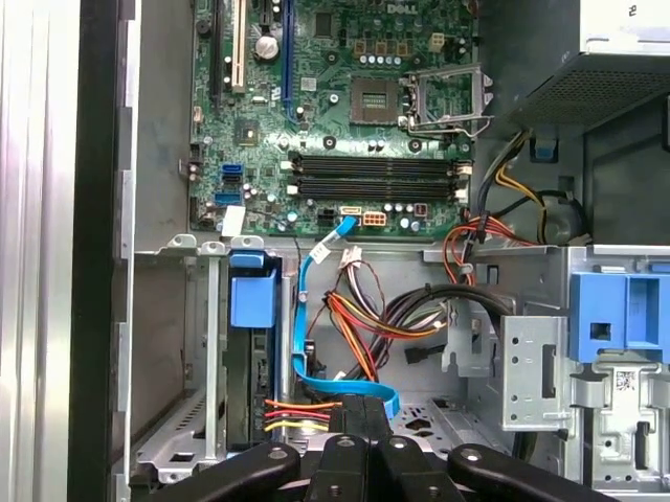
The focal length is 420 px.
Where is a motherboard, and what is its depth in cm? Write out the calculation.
Pixel: (325, 98)
Edges: (193, 112), (474, 121)
Span in pixels = √((474 - 193)² + (121 - 112)²) = 281 px
True span ≈ 23.7 cm
Distance from the camera = focal length × true span / span in pixels = 420 × 23.7 / 281 = 35.4 cm
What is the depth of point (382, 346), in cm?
31.1
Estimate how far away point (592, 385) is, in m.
0.210
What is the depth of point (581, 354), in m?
0.206
